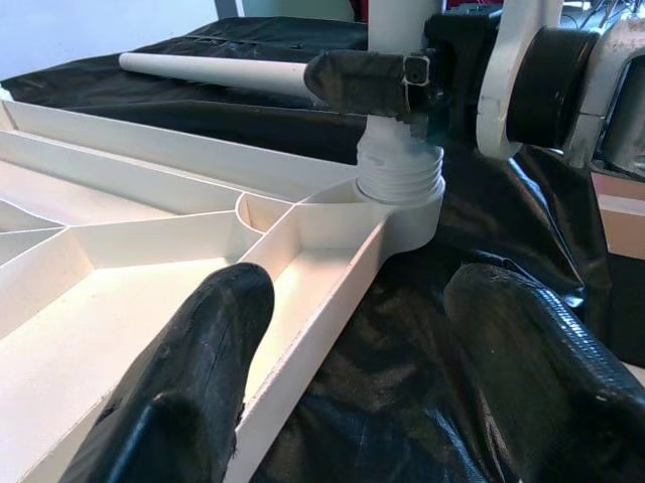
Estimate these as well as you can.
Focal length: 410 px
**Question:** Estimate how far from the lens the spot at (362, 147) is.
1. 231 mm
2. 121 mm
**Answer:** 1

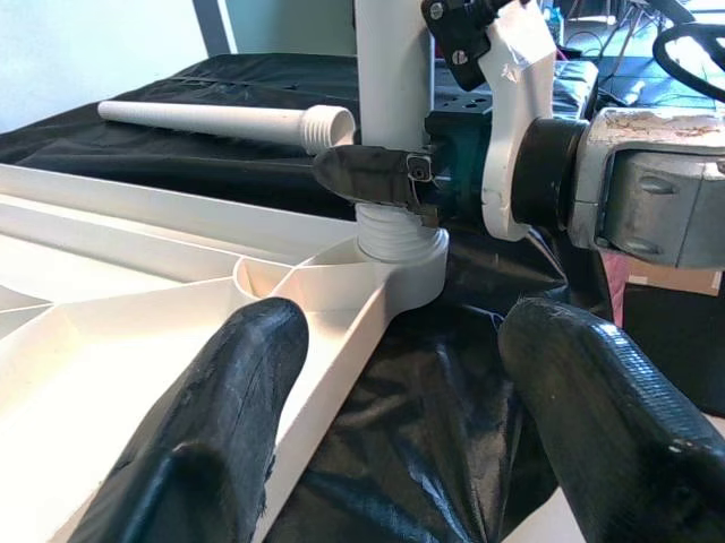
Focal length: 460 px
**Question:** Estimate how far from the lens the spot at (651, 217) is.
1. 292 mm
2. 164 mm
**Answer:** 2

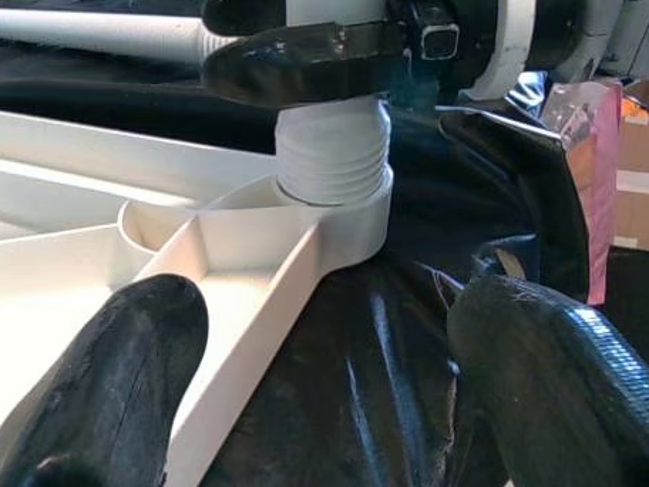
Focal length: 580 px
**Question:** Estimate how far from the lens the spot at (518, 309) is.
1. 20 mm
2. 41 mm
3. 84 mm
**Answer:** 3

